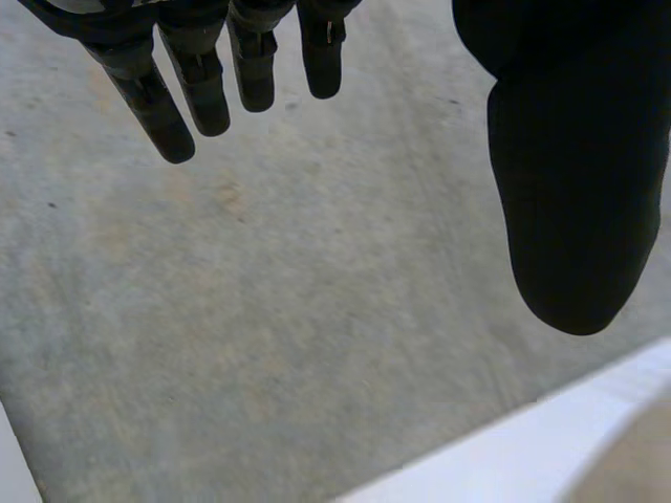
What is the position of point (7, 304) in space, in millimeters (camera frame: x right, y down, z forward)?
(-381, 57, 473)

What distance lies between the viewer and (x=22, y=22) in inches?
18.85

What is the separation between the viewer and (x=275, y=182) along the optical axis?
0.519m

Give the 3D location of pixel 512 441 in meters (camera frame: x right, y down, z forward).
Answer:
(0.219, 0.233, 0.509)

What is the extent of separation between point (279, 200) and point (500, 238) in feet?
0.998

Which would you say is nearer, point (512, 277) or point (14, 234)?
point (14, 234)

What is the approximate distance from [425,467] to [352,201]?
1.153 ft

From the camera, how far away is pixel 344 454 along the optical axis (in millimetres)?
527

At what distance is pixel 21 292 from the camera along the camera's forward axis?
47.5cm

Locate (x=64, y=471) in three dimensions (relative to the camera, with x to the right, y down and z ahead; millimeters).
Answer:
(-320, 255, 481)

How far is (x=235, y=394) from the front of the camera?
0.509 metres

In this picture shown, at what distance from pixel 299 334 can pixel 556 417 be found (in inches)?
13.68

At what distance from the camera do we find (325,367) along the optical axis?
0.525 metres

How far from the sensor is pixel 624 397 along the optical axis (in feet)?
1.712

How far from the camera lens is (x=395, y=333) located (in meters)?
0.539

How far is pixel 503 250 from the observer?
56.5cm

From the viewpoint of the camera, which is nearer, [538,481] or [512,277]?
[538,481]

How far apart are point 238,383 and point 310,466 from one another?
0.143 m

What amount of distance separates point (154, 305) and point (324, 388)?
234mm

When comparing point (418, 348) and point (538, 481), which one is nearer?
point (538, 481)

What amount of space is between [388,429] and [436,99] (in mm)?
444
